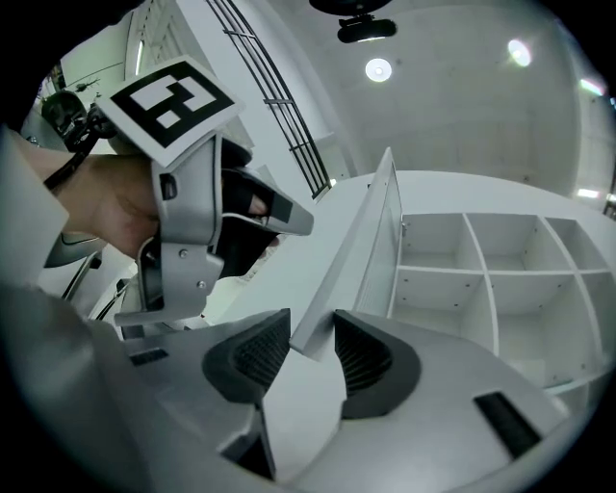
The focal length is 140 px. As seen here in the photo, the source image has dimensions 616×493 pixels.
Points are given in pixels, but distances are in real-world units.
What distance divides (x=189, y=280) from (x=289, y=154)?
1.953 m

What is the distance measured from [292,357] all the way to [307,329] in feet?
2.265

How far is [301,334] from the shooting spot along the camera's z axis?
0.319 feet

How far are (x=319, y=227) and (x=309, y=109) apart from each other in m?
3.217

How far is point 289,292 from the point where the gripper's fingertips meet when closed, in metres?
0.892

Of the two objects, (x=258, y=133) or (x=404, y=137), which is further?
(x=404, y=137)

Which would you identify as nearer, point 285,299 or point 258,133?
point 285,299

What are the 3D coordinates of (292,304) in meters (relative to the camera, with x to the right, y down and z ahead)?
(-0.109, 0.394, 0.841)

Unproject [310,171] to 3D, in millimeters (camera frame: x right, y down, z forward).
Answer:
(7, -1132, 2278)

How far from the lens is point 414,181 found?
4.654 feet

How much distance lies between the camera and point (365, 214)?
0.167 meters

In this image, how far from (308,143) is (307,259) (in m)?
2.257

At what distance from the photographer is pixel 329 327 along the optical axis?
0.109 metres

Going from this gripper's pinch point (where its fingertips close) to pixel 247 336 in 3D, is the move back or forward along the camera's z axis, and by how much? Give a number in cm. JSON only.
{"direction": "back", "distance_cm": 4.3}

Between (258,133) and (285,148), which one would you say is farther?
(285,148)

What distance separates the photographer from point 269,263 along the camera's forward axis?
1355 mm

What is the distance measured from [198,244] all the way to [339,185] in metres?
2.622

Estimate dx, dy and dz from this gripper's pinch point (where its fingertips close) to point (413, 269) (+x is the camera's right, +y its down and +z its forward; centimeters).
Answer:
(32.5, 3.6, 28.2)

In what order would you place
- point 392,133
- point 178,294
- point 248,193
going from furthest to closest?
point 392,133
point 248,193
point 178,294

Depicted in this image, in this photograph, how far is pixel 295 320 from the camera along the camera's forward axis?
29.22 inches

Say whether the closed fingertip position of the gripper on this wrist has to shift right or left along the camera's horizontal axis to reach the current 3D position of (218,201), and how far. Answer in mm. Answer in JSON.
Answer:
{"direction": "left", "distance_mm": 39}

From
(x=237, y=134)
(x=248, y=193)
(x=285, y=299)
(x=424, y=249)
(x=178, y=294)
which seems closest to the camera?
(x=178, y=294)

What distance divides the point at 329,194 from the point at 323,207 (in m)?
0.519

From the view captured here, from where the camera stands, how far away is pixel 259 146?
1336mm

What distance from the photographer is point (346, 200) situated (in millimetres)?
1761

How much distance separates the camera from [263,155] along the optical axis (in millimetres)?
1374

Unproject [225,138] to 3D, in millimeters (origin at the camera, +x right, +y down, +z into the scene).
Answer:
(-46, -55, 63)
